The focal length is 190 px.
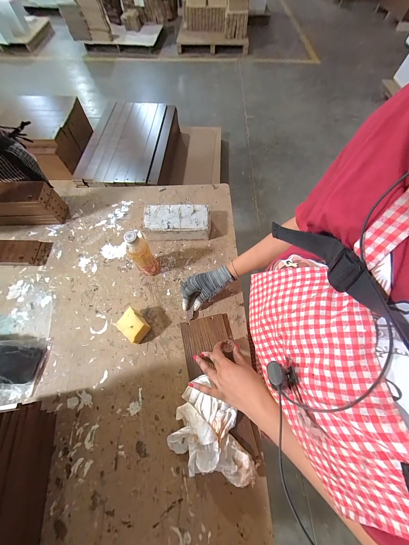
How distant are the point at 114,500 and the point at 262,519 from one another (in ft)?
0.961

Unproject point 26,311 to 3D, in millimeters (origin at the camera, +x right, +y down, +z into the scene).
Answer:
(-515, 114, 545)

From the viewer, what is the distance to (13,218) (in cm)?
61.7

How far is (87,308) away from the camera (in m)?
0.542

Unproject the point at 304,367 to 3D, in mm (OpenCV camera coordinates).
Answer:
(100, 95, 188)

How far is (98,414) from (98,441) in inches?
1.97

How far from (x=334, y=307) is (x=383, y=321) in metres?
0.035

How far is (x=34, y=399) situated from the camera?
459 mm

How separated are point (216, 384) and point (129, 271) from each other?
1.314ft

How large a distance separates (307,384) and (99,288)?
22.51 inches

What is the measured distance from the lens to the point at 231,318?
1.693 feet

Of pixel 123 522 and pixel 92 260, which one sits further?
pixel 92 260

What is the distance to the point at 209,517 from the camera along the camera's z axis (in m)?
0.363

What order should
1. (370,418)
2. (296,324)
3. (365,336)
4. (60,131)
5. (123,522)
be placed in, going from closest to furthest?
1. (370,418)
2. (365,336)
3. (296,324)
4. (123,522)
5. (60,131)

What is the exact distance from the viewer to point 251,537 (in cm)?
35.1

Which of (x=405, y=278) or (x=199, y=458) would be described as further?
(x=199, y=458)

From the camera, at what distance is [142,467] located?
39.8 centimetres

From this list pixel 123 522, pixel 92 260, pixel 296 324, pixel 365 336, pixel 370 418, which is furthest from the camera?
pixel 92 260

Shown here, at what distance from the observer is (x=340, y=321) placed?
6.71 inches

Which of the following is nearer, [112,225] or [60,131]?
[112,225]

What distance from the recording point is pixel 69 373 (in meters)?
0.478

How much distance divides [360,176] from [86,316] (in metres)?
0.638

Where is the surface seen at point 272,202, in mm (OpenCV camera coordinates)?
(696, -721, 1930)
